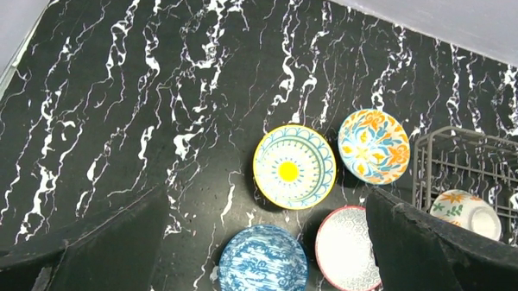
If the gripper's fingertips can go 50 cm, is the blue-dotted bowl at (294, 161) too far away to reach in a straight line? Answer in JSON.
Answer: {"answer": false}
Is the blue bowl at (263, 262) too far for the gripper's fingertips, given they can travel 85 cm at most? Answer in JSON.
Answer: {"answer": false}
